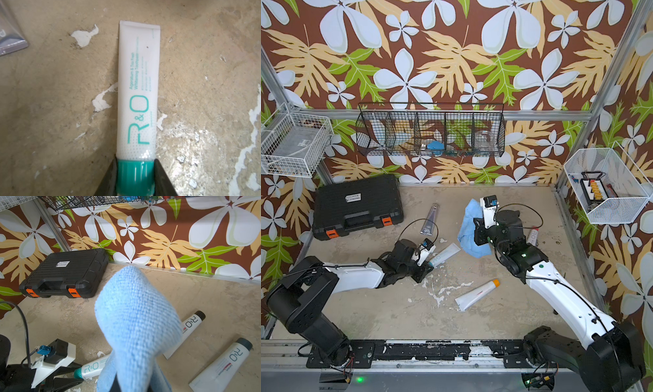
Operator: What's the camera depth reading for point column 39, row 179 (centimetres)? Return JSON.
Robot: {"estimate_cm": 9.8}
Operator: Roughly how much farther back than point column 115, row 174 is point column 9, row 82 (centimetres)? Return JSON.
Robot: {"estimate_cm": 4.0}
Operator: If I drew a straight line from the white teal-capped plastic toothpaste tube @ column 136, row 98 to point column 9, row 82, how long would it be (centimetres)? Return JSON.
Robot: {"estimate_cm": 12.0}
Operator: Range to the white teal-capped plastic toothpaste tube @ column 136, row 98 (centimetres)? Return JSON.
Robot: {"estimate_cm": 9.2}
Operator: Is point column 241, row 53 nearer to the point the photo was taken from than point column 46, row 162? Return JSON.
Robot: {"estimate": false}
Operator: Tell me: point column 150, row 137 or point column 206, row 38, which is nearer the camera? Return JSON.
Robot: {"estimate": "point column 150, row 137"}
